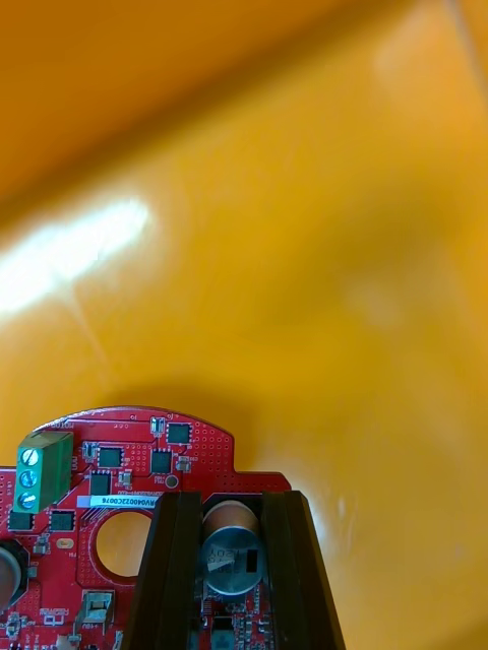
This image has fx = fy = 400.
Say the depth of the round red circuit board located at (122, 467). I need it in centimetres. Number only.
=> 11.0
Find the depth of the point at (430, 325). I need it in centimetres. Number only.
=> 13.6
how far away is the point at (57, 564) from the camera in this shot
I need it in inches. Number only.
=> 4.2
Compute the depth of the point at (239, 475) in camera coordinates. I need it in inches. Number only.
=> 4.4
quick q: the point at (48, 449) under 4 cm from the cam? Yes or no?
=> no
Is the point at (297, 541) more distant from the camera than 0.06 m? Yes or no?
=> yes
